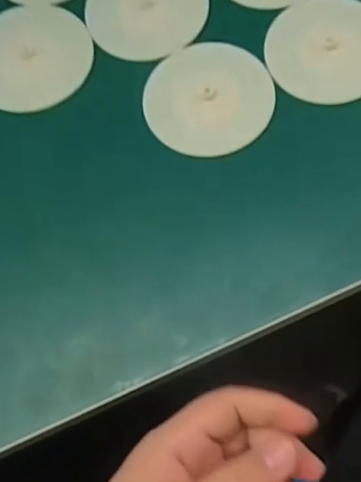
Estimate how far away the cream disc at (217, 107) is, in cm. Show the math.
Endpoints: (141, 99), (276, 99)
Physical span ≈ 9.0 cm
Span in the image = 276 - 141 = 135 px
Focal length ≈ 510 px
Depth = focal length × physical span / span in the image = 510 × 9.0 / 135 = 34.0 cm
